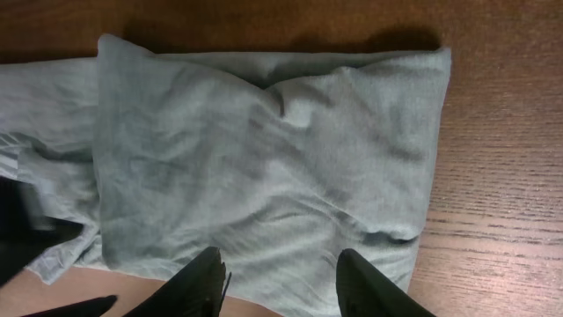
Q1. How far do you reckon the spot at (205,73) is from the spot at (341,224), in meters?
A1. 0.124 meters

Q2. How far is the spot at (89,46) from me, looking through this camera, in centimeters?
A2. 21.6 centimeters

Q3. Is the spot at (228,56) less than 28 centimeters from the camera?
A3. Yes

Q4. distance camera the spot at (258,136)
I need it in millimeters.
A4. 174 millimeters

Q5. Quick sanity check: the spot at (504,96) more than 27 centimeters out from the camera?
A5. No

